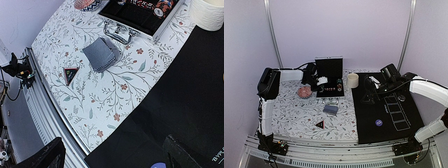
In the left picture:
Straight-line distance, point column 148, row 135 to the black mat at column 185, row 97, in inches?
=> 4.4 inches
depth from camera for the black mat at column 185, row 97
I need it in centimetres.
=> 21.7 centimetres
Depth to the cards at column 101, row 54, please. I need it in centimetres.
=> 30.1 centimetres
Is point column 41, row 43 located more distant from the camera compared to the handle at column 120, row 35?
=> yes
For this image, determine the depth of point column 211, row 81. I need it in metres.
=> 0.196 metres
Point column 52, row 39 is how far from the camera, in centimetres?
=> 45.9 centimetres
